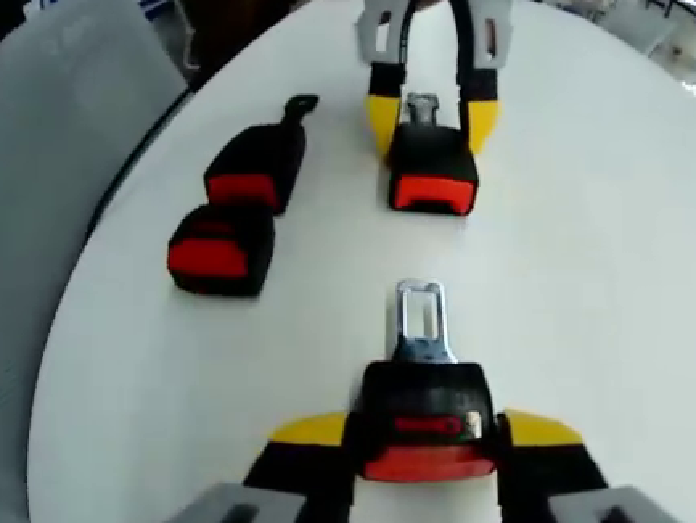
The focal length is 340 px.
(1) Estimate how far from the lens the point at column 508, row 293 is. Reply in plain English.
Solution: It's about 16.4cm away.
(2) Estimate how far from the lens the point at column 372, row 89 is. Reply in plain English.
Solution: It's about 18.7cm away.
(3) Estimate how far from the lens the point at column 592, row 372 is. Reply in plain English.
Solution: It's about 13.2cm away.
(4) Estimate how far from the lens the point at column 474, row 319 is. Reply in plain English.
Solution: It's about 15.7cm away.
(5) Estimate how far from the lens the point at column 309, row 232 is. Reply in plain English.
Solution: It's about 19.4cm away.
(6) Estimate how far from the lens the point at column 233, row 142 is. Reply in plain English.
Solution: It's about 19.9cm away.
(7) I need to know: is the point at column 126, row 272 over 10cm from the camera?
Solution: Yep.
